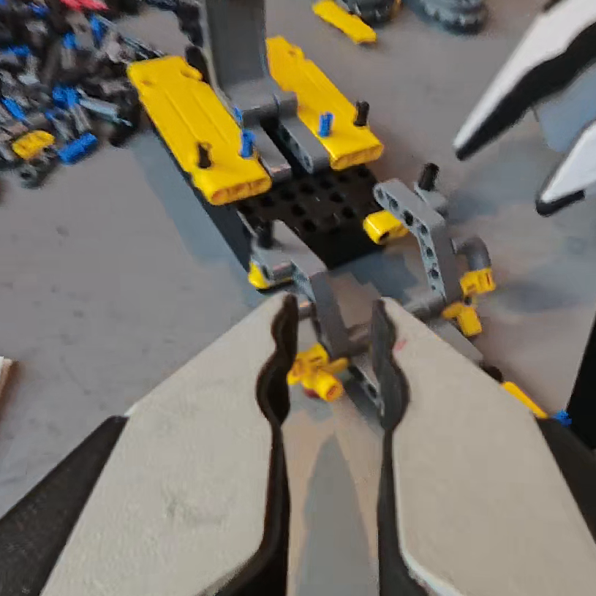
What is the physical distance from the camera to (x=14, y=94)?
258mm

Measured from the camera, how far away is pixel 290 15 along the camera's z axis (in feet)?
1.119

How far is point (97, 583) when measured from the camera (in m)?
0.068

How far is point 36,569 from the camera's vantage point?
0.070 meters

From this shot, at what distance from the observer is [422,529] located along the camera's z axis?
0.072 meters

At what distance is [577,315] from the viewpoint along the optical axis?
0.231 m

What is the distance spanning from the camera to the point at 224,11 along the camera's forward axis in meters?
0.219

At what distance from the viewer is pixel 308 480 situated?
6.95 inches

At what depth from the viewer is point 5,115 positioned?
0.252m
